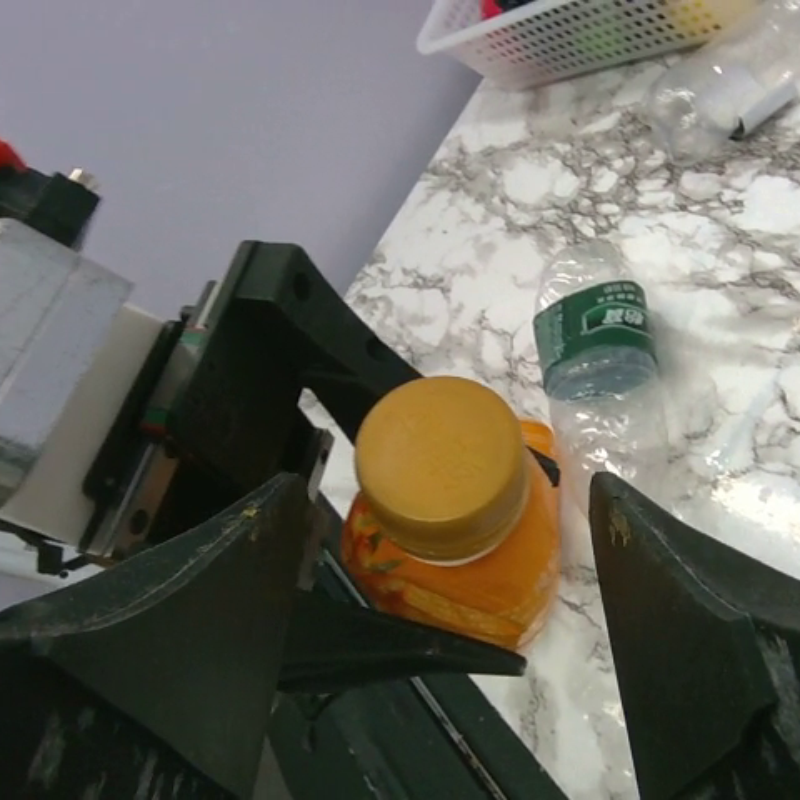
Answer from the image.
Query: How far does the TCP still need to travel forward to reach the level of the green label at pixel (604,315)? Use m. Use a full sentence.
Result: Depth-wise, along the approach, the green label at pixel (604,315) lies in front of the fingers by 0.220 metres.
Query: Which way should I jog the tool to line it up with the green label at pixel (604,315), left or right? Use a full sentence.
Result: To line up with the green label at pixel (604,315), the gripper must shift right.
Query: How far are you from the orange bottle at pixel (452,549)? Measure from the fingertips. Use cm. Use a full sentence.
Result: The straight-line distance between the gripper tips and the orange bottle at pixel (452,549) is 1.5 centimetres.
